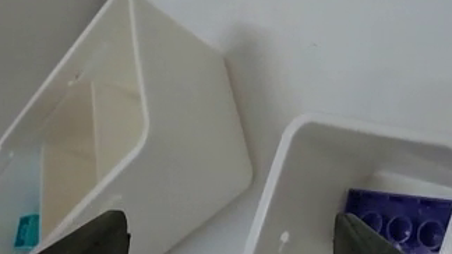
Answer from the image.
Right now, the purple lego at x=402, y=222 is 0.126 m from the gripper tips.
